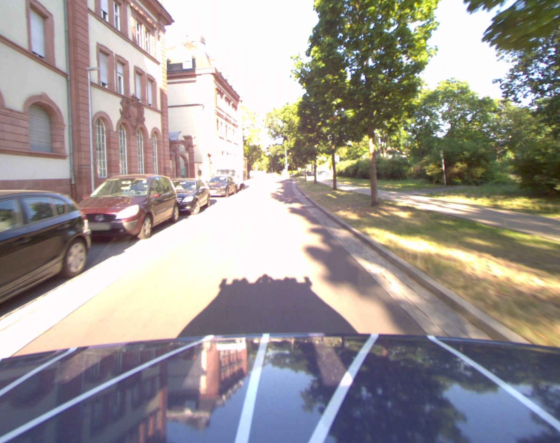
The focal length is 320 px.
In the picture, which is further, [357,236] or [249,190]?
[249,190]

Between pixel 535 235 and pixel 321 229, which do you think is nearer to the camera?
pixel 535 235

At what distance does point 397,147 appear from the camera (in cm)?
7469

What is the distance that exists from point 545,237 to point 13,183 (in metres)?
16.2

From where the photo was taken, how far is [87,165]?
639 inches

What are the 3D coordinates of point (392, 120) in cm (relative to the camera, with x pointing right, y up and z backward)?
(373, 337, -1048)

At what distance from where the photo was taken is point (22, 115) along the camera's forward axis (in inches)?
465

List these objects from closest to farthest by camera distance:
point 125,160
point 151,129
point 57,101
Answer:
point 57,101 < point 125,160 < point 151,129

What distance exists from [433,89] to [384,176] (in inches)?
2483

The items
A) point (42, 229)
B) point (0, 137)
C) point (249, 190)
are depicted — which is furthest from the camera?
point (249, 190)

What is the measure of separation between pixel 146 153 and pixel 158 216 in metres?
16.5

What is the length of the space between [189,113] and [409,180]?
28.9 m

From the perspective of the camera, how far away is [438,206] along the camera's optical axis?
1190 centimetres

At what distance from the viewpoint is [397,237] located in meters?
7.55

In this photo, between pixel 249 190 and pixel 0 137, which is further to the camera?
pixel 249 190

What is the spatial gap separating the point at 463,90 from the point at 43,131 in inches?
3049

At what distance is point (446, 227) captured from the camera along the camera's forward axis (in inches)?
318

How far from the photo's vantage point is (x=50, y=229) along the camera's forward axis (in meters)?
4.70

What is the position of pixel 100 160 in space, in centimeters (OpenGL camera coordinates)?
(-1085, 368, -1851)

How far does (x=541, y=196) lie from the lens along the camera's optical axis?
37.9 feet

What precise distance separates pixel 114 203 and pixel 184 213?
4487 mm

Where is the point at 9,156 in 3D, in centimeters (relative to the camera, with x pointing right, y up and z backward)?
(-1008, 239, -1127)

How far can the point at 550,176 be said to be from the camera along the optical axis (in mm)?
9765
